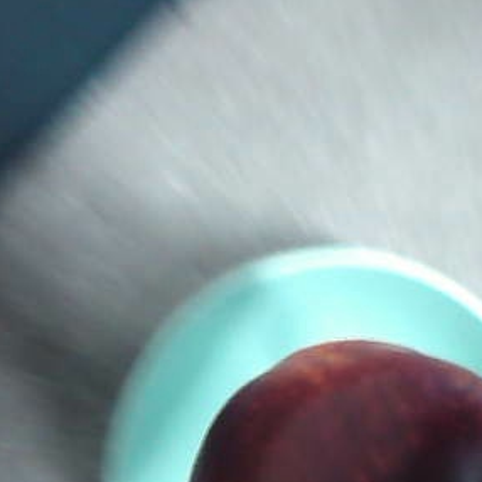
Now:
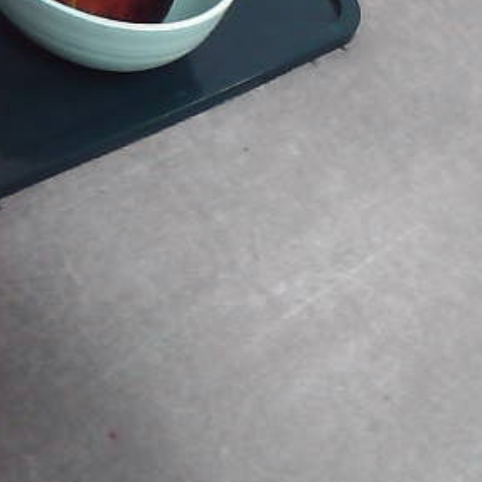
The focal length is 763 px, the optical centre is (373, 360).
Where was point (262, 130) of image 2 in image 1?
[121, 171]
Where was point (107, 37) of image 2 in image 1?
out of view
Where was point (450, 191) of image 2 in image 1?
[430, 166]
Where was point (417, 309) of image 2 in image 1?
hidden
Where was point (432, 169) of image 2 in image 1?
[396, 138]
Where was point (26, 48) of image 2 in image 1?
out of view
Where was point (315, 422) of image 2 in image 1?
out of view
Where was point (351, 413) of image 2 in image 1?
out of view
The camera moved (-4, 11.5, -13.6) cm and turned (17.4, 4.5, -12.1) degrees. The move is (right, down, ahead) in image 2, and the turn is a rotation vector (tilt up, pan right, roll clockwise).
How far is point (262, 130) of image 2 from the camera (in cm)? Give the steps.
Same point in image 1: (121, 171)
Lens distortion: small
Corrected for the turn = (121, 171) rotated by (-17.4, -4.5, 12.1) degrees = (85, 349)
Disparity in y = 349 - 130 = 219 px
Pixels from centre = 349 - 360 = -11 px
Depth = (focal length * move down - pixels from centre * move ahead) / disparity = (763 * 11.5 - (-11) * (-13.6)) / 219 = (8774.5 - 149.6) / 219 = 8624.9 / 219 = 39.4 cm
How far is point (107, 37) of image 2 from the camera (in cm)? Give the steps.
Same point in image 1: out of view, so can't triangulate
Depth ~ 31.7 cm
